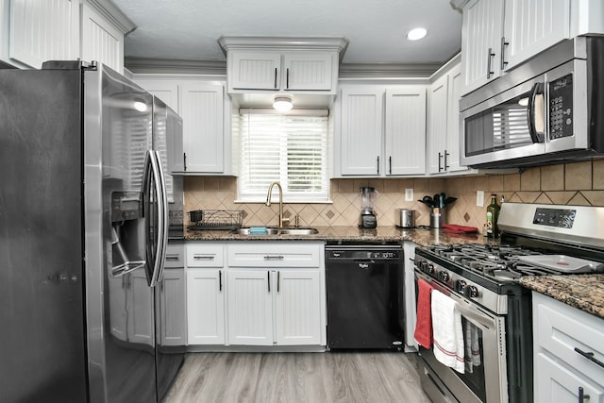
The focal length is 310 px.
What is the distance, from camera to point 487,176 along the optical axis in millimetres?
2451

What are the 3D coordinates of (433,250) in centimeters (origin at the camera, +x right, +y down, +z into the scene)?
(78, 29, 183)

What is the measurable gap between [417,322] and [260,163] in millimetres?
2048

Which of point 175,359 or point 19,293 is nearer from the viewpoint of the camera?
point 19,293

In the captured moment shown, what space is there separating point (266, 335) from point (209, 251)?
30.9 inches

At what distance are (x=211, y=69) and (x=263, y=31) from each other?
0.77 m

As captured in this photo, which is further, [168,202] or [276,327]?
[276,327]

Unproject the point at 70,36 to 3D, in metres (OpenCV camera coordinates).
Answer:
(-1.28, -0.91, 1.69)

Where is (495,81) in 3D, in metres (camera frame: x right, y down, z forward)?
(1.05, -0.65, 1.67)

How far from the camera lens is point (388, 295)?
7.66 ft

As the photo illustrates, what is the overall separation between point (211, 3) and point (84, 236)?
1690mm

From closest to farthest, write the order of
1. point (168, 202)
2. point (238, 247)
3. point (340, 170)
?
point (168, 202), point (238, 247), point (340, 170)

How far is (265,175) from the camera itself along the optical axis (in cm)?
314

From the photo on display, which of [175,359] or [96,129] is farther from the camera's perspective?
[175,359]

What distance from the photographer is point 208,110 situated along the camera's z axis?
2703 mm

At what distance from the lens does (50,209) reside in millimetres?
1272

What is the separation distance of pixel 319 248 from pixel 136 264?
1.30 m

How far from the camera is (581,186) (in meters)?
1.65

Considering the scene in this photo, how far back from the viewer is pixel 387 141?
279cm

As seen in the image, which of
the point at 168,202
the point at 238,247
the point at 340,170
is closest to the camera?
the point at 168,202

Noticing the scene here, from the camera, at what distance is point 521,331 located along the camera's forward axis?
1.20m

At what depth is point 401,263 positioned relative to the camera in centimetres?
234

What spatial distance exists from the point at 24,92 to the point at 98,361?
1163 millimetres
